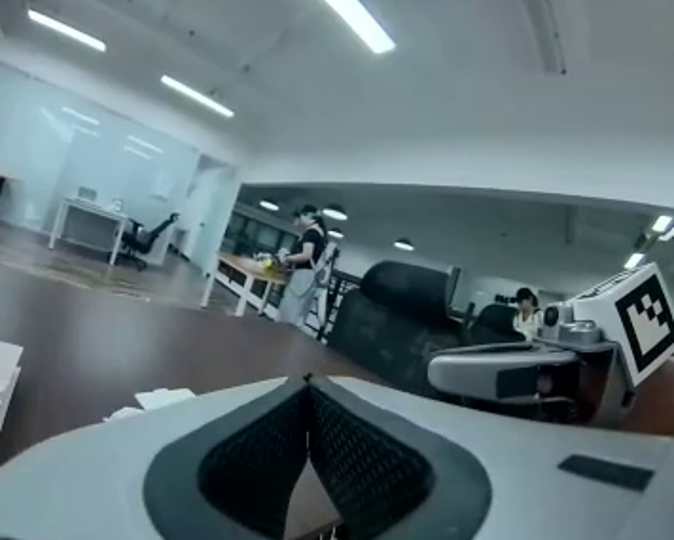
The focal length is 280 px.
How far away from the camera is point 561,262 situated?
205.38 inches

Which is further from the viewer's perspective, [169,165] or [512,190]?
[169,165]

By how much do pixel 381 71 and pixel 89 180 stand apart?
4773mm

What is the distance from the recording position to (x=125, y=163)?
3847 millimetres

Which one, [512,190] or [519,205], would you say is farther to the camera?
[519,205]

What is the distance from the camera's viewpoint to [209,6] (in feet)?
8.37

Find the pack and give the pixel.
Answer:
(165, 400)

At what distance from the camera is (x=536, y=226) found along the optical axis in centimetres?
551.6

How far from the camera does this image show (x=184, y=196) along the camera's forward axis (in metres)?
4.71

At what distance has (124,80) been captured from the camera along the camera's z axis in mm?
3435

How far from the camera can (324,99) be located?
4209mm

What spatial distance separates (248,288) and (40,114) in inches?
175.23

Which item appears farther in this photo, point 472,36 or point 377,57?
point 377,57

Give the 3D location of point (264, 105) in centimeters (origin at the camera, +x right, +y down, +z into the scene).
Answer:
(-130.7, -306.9, 468.3)

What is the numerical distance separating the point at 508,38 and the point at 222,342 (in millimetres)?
3367

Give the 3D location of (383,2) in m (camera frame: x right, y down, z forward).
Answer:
(0.549, -2.598, 2.145)

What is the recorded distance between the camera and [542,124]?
7.104 ft

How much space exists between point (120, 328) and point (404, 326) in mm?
862
